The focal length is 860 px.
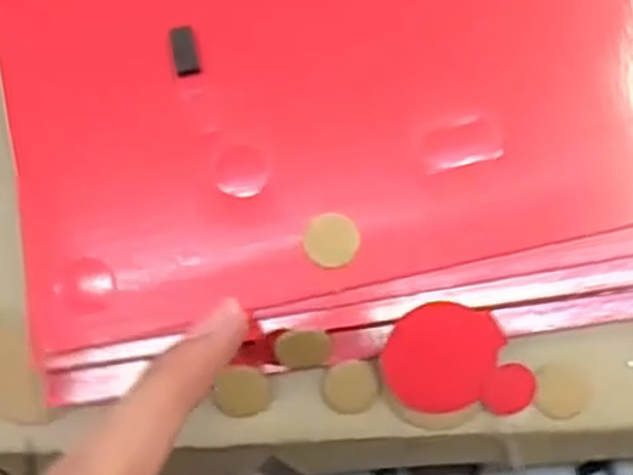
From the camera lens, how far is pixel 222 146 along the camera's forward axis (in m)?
0.21

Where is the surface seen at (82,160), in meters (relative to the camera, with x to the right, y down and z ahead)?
(-0.058, -0.019, 0.213)

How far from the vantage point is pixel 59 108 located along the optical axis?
215mm

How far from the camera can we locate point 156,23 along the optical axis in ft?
0.72

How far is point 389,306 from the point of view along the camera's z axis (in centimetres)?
20.9

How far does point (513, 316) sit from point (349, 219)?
4.7 centimetres

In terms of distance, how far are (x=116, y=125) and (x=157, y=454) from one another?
3.37 inches

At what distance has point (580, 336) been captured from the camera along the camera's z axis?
0.21 meters

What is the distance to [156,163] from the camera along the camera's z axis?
0.696 ft

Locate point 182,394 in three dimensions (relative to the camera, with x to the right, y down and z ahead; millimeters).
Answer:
(-28, 32, 177)

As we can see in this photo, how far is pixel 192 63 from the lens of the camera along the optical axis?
0.21 metres

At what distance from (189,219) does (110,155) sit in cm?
2.6

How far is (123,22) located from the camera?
21.9 cm

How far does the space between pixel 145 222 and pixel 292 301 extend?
1.61 inches

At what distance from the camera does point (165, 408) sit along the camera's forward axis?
0.568 feet

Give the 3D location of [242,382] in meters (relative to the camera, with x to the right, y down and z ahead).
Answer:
(-0.019, 0.036, 0.216)

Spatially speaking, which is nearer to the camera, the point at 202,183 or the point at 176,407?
the point at 176,407

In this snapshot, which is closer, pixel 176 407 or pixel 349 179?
pixel 176 407

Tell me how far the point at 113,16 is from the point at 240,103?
0.04 meters

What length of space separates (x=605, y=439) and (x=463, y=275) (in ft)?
0.19
